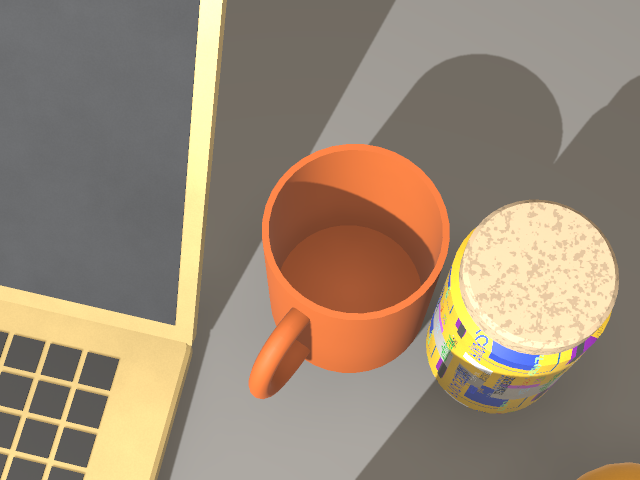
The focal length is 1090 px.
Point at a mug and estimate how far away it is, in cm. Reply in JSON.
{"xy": [348, 261], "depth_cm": 56.4}
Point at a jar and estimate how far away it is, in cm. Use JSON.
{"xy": [521, 305], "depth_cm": 42.7}
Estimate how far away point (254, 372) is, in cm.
47.3
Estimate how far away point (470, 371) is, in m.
0.482
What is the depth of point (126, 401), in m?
0.528
